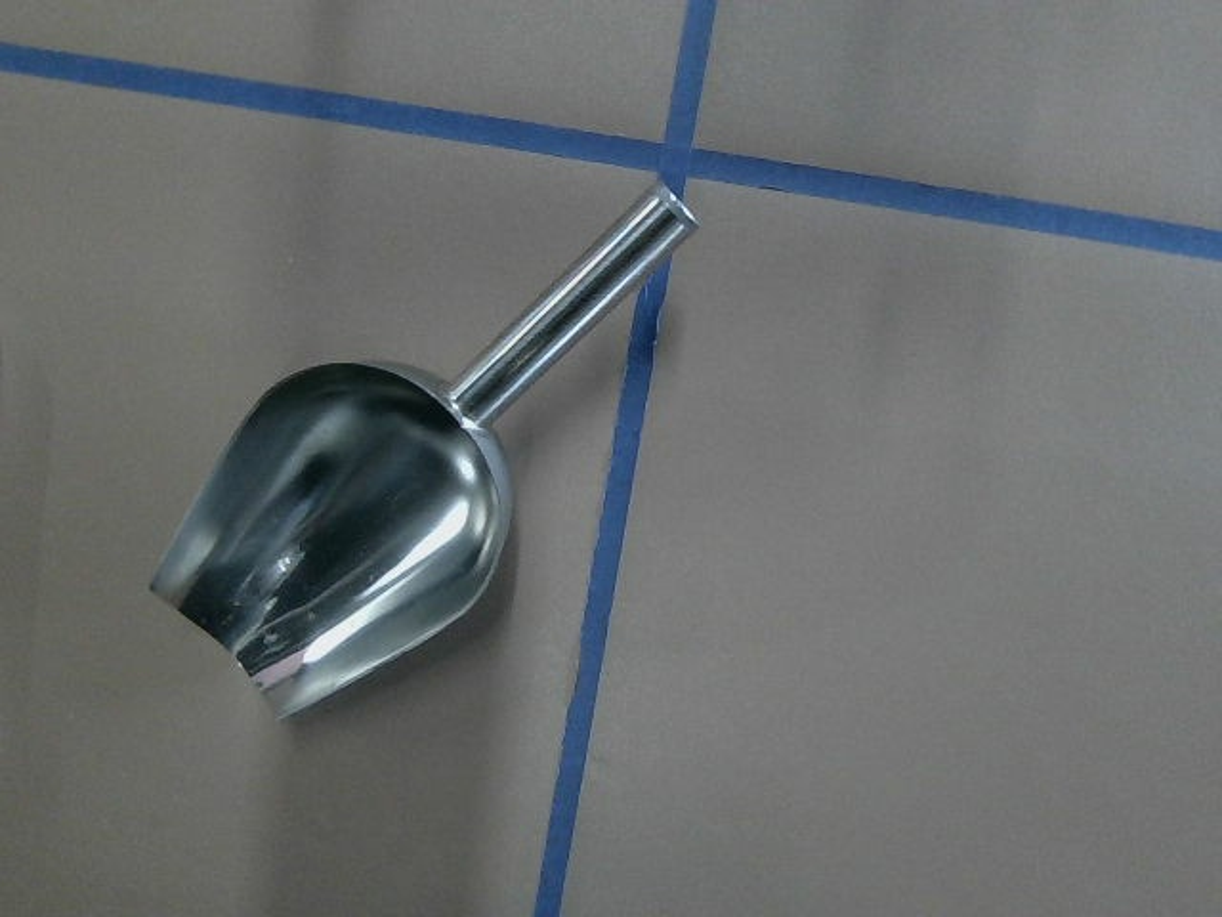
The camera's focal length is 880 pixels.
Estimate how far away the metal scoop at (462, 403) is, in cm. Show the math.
Actual span ≈ 22.7 cm
Endpoints: (225, 645), (670, 193)
Apparent span = √((670 − 225)² + (645 − 193)²) = 634 px
Distance = focal length × actual span / apparent span = 880 × 22.7 / 634 = 31.5 cm
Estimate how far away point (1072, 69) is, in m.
0.32
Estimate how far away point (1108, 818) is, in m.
0.34
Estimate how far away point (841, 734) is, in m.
0.34
